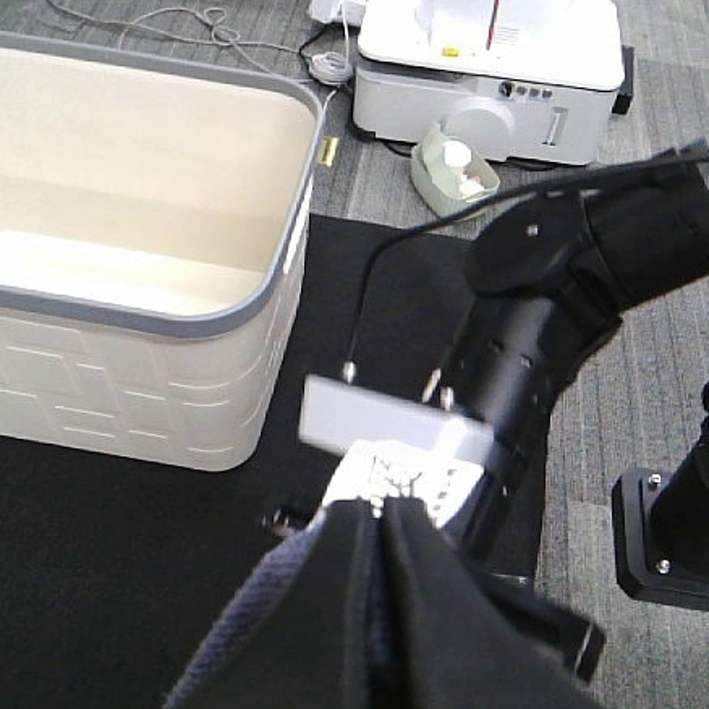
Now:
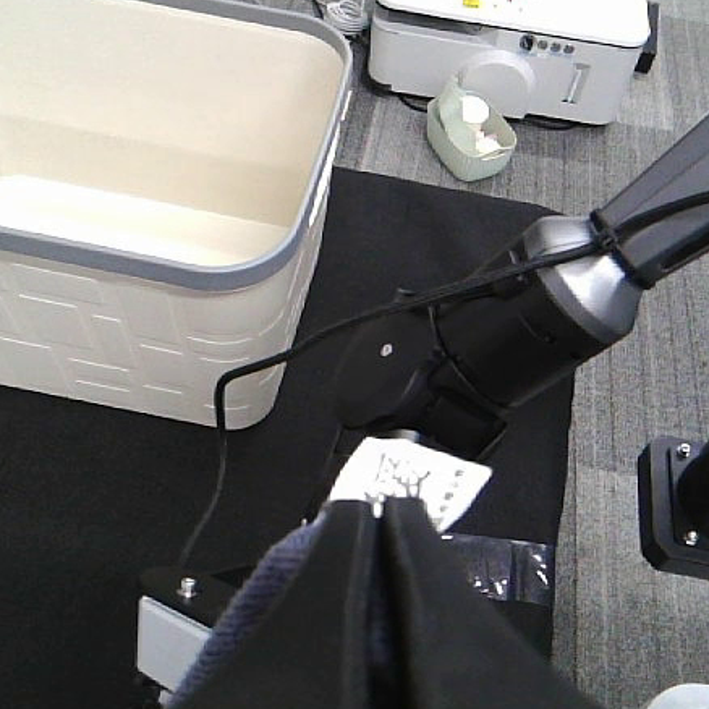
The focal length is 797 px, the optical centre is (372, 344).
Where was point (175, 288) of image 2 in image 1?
[155, 337]
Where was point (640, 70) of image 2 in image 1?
[617, 112]
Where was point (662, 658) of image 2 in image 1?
[658, 692]
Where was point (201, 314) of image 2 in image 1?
[181, 361]
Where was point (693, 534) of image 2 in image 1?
[666, 563]
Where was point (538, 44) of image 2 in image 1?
[516, 90]
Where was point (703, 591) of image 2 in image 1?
[696, 623]
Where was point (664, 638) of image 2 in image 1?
[659, 672]
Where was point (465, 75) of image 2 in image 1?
[447, 121]
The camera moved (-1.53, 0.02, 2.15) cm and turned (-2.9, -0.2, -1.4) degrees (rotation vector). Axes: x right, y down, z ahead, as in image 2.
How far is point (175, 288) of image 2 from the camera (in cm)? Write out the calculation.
In image 1: (155, 337)
Lens distortion: small
Without the rotation = (155, 337) rotated by (2.9, 0.2, 1.4) degrees = (158, 291)
Disparity in x = 158 − 175 = -17 px
Pixels from centre = 158 − 372 = -214 px
Depth = (focal length × move right − pixels from centre × move ahead) / disparity = (797 × (-1.53) − (-214) × 2.15) / (-17) = (-1219.41 − (-460.1)) / (-17) = -759.31 / (-17) = 44.7 cm
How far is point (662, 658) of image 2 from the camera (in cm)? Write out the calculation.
In image 1: (658, 692)
Lens distortion: small
Without the rotation = (658, 692) rotated by (2.9, 0.2, 1.4) degrees = (647, 652)
Disparity in x = 647 − 662 = -15 px
Pixels from centre = 647 − 372 = 275 px
Depth = (focal length × move right − pixels from centre × move ahead) / disparity = (797 × (-1.53) − 275 × 2.15) / (-15) = (-1219.41 − 591.25) / (-15) = -1810.66 / (-15) = 120.7 cm
